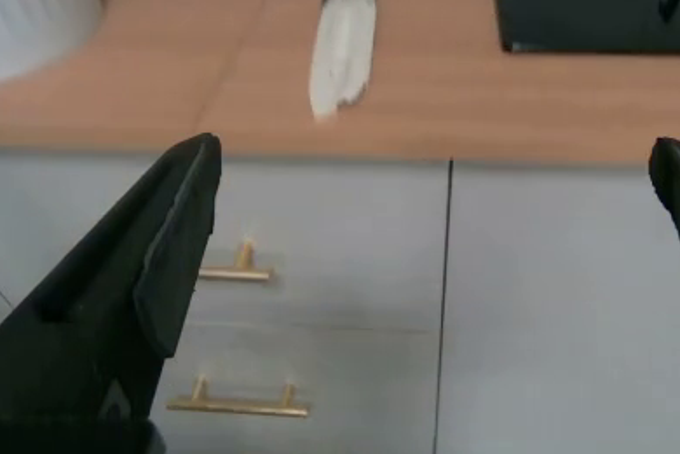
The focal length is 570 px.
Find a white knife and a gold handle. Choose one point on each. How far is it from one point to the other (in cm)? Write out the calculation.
White knife: pixel (349, 13), depth ≈ 39.8 cm
Gold handle: pixel (197, 404), depth ≈ 67.6 cm
Gap across the image ≈ 43.9 cm
Depth gap = 67.6 - 39.8 = 27.8 cm
Straight-line distance = √(gap across the image² + depth gap²) = √(43.9² + 27.8²) = 52.0 cm
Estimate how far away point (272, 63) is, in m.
0.378
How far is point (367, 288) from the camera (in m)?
0.487
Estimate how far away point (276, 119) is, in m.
0.339
